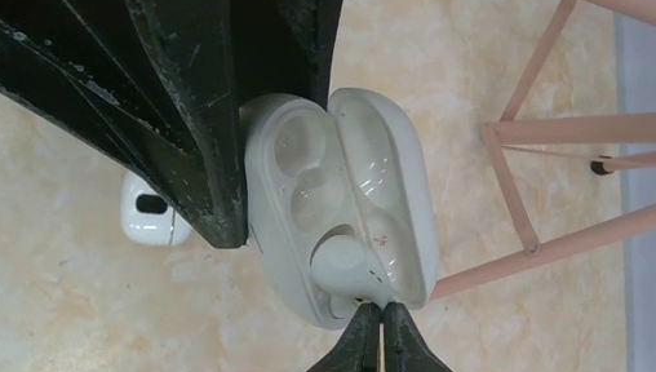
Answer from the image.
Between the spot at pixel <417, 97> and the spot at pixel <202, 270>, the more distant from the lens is the spot at pixel <417, 97>.
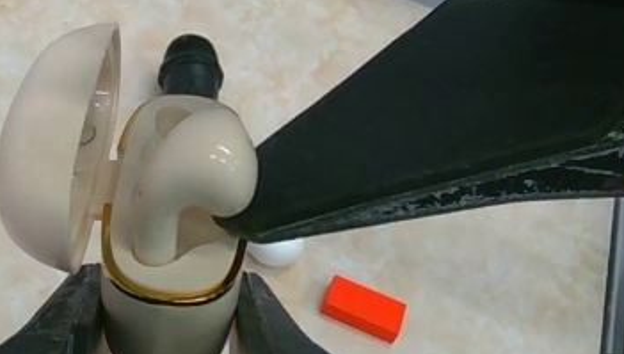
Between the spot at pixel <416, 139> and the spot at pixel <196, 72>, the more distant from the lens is the spot at pixel <196, 72>.
